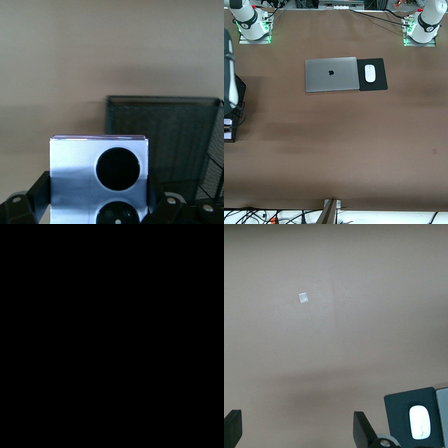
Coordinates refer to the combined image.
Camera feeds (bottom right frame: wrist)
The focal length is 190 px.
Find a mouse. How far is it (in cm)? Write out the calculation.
Location: (419, 421)
Endpoints: (418, 405), (421, 439)
Apparent span = √((421 - 418)² + (439 - 405)²) = 34 px
Actual span ≈ 11.0 cm
Depth = focal length · actual span / apparent span = 190 · 11.0 / 34 = 61.5 cm
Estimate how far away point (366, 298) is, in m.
0.588
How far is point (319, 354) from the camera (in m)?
0.611
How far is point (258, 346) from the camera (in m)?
0.619
